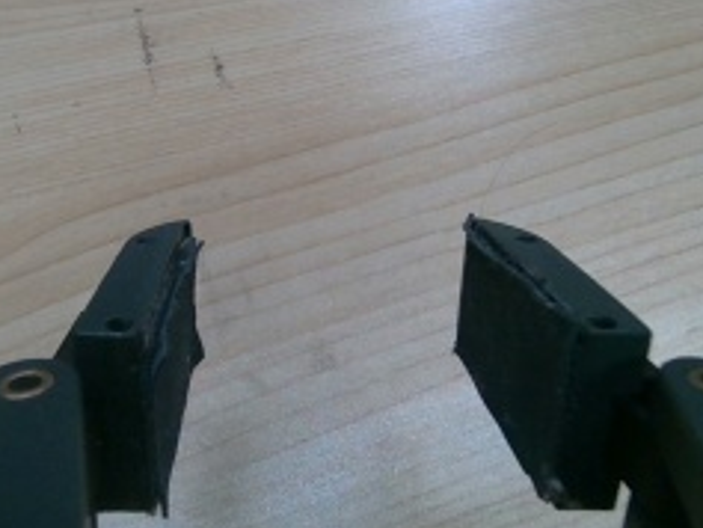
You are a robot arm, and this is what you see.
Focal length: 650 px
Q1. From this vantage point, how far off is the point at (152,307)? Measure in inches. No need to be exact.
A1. Maybe 3 in.

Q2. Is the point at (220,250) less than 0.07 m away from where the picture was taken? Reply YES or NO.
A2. NO

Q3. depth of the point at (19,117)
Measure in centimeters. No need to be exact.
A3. About 18 cm from the camera.

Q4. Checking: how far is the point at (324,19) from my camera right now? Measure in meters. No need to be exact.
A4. 0.21 m or so.

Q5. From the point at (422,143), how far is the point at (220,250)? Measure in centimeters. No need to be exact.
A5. That's roughly 7 cm.

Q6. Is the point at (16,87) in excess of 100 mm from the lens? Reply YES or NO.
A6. YES

